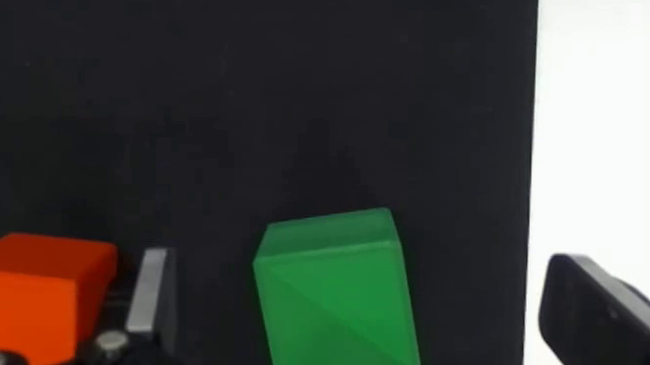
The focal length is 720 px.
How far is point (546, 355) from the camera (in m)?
0.29
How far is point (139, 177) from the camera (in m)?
0.30
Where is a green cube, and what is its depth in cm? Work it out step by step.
Location: (333, 286)
Opposite edges: (262, 312), (408, 291)
Apparent span = sqrt((408 - 262)^2 + (312 - 291)^2) = 148 px
Actual span: about 4.9 cm
Depth = focal length * actual span / apparent span = 720 * 4.9 / 148 = 23.8 cm
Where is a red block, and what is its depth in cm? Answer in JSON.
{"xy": [31, 283], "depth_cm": 25.8}
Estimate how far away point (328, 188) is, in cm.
28.8
